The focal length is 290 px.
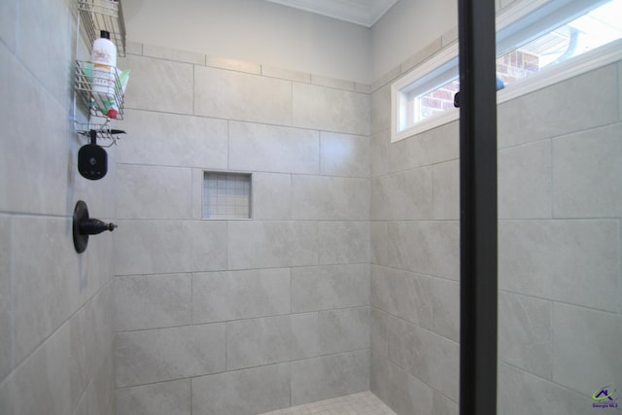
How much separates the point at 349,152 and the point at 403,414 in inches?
68.1

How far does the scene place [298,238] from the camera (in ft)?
6.46

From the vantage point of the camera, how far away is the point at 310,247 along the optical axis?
200 cm

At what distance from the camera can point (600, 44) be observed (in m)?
0.82

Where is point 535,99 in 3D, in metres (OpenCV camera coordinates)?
(0.80, -0.39, 1.05)

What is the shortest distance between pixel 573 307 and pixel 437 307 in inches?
27.1

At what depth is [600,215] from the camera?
0.83 metres

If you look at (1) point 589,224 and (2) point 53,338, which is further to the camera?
(1) point 589,224

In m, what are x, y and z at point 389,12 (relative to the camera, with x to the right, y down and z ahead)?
(0.54, -1.35, 2.03)

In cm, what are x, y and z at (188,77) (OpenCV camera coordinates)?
(-73, -77, 173)

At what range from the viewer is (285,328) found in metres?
1.91

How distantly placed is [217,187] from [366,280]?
1238 millimetres

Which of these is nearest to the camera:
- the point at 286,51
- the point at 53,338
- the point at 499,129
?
the point at 499,129

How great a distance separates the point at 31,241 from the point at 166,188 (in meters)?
1.12

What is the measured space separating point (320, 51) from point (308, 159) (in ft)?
2.61

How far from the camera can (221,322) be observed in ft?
5.79

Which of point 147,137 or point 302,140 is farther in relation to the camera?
point 302,140

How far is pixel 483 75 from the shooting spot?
18.5 inches

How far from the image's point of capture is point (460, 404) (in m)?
0.49

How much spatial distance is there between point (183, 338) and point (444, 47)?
218cm

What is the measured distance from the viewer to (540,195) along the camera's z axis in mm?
1012

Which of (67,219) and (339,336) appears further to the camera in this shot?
(339,336)

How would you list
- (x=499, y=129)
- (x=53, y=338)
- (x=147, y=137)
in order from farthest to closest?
(x=147, y=137)
(x=53, y=338)
(x=499, y=129)
